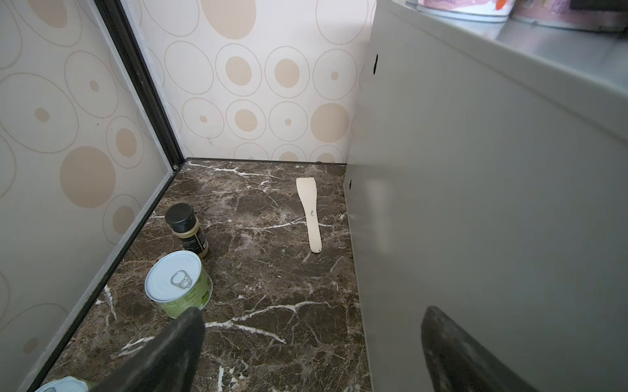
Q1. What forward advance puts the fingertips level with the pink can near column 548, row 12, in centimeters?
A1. approximately 15.8 centimeters

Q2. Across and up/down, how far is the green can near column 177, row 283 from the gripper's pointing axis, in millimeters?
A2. left by 188 millimeters; down by 158 millimeters

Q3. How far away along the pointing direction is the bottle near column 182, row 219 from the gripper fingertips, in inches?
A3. approximately 9.0 inches

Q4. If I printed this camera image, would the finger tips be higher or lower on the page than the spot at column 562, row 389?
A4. higher

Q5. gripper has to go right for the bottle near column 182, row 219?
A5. no

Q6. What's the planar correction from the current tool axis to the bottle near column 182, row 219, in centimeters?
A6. left by 19.4 centimeters; down by 9.3 centimeters

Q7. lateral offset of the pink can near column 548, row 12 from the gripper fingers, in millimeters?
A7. right by 195 millimeters

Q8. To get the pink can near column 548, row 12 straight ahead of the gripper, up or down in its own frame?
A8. up

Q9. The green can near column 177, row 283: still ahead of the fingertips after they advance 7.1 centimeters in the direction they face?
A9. yes

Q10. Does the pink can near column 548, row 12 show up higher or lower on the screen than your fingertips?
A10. higher

